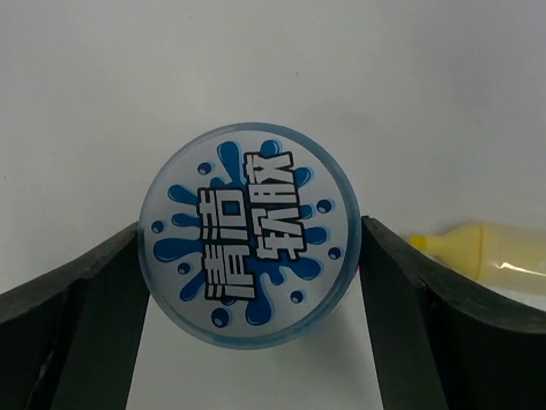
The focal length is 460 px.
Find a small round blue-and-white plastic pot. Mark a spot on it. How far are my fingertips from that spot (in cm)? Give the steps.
Where the fingertips would meet: at (256, 229), depth ≈ 14.9 cm
Small round blue-and-white plastic pot: at (251, 230), depth ≈ 12.3 cm
Forward = object depth − fingertip depth = 12.3 − 14.9 = -2.6 cm
Right of the fingertips ≈ -0.1 cm
Down from the fingertips ≈ -0.3 cm
Total distance = √(forward² + right² + down²) = √((-2.6)² + (-0.1)² + (-0.3)²) = 2.6 cm
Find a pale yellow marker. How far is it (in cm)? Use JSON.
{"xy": [540, 262], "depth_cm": 16.4}
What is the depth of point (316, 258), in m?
0.120
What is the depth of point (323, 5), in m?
0.223
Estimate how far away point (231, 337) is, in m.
0.118
